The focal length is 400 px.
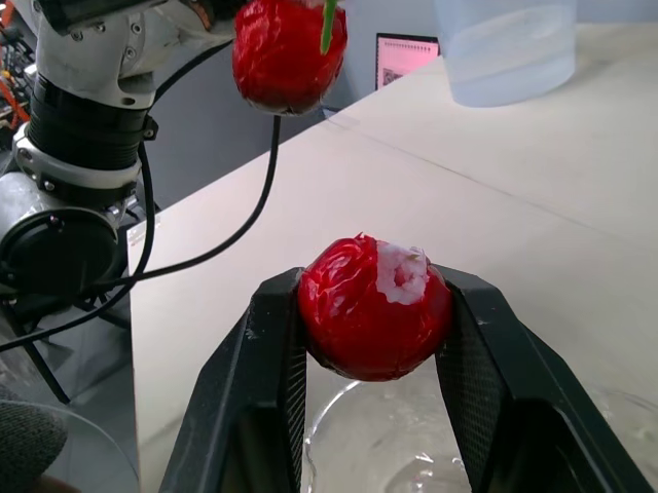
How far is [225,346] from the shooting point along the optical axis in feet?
0.21

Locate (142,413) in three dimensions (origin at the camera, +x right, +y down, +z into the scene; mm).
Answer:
(-156, 138, 334)

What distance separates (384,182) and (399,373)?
414mm

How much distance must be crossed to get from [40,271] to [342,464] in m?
0.21

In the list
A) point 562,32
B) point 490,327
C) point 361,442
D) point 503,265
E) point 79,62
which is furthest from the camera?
point 562,32

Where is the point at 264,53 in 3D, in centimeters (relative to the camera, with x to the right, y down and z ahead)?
(-1.5, -4.4, 9.1)

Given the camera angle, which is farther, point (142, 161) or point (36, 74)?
point (142, 161)

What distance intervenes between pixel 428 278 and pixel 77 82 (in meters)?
0.21

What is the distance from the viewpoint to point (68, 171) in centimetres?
22.6

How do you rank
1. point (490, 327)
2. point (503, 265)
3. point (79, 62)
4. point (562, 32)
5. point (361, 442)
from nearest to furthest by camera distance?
point (490, 327) < point (79, 62) < point (361, 442) < point (503, 265) < point (562, 32)

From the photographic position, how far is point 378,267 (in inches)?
2.82

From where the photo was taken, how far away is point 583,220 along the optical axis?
0.31m

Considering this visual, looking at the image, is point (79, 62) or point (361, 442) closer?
point (79, 62)

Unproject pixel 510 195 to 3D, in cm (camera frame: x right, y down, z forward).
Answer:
(16.7, -4.8, 36.8)

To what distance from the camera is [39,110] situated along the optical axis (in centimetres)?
21.4

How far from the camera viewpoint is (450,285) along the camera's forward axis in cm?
7.9

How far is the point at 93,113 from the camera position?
21.6cm

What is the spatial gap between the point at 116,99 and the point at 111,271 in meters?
0.12

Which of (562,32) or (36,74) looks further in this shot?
(562,32)

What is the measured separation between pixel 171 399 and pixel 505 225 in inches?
12.44

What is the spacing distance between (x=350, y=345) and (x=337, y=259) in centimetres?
1.6

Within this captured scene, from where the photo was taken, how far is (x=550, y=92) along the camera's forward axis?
0.50 meters

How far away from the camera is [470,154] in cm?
45.0
